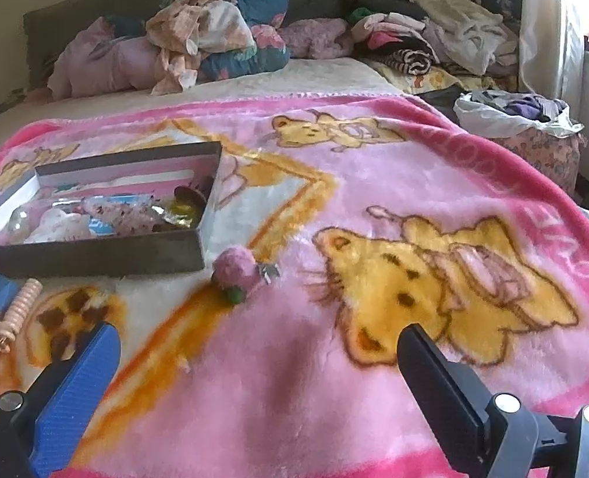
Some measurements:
Which is at a greater distance from the camera, the spot at pixel (x=178, y=77) or the spot at pixel (x=293, y=294)? -> spot at pixel (x=178, y=77)
What's the straight distance from the spot at pixel (x=293, y=294) over to the spot at pixel (x=178, y=77)? (in inches) Number only. -> 42.4
Depth comparison between the spot at pixel (x=364, y=378) and the spot at pixel (x=456, y=462): which is farther? -> spot at pixel (x=364, y=378)
If I'm looking through this camera, how far away is the spot at pixel (x=495, y=64)? (in inches) Number only. -> 53.1
